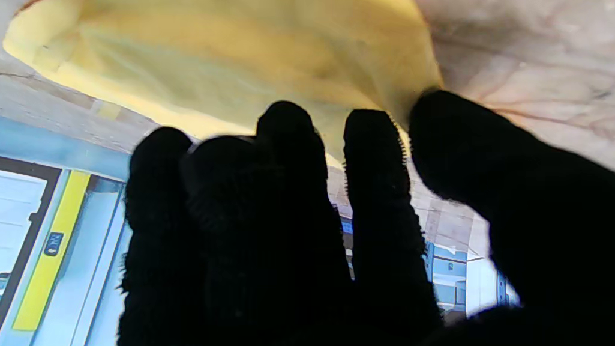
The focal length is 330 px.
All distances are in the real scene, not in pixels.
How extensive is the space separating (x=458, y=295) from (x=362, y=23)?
0.495 m

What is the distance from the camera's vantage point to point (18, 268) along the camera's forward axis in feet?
0.963

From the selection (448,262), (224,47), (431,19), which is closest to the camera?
(431,19)

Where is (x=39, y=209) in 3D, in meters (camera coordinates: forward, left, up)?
(0.307, 0.247, -0.034)

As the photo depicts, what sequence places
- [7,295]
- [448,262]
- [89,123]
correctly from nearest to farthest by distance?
1. [89,123]
2. [7,295]
3. [448,262]

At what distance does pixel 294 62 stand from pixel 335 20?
0.020m

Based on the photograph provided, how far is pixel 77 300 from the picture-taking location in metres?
0.304

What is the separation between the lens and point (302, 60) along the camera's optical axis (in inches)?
3.36

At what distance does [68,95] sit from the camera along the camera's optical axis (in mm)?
184

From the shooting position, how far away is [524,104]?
86 mm

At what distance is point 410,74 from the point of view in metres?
0.079

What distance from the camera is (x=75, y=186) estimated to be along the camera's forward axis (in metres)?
0.320

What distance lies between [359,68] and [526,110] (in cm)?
4.9

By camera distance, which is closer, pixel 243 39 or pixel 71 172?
pixel 243 39

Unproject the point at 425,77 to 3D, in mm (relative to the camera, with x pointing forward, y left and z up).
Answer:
(80, -29, 24)

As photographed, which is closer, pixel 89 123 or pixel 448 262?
pixel 89 123

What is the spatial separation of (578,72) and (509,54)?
1.6cm

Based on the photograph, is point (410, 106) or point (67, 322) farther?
point (67, 322)

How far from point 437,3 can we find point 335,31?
0.022m

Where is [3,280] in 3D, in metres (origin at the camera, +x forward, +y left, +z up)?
(0.288, 0.261, -0.092)

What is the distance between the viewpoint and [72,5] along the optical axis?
8.1cm

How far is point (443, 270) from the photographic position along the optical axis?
46.7cm

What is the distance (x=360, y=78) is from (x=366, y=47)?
0.012m
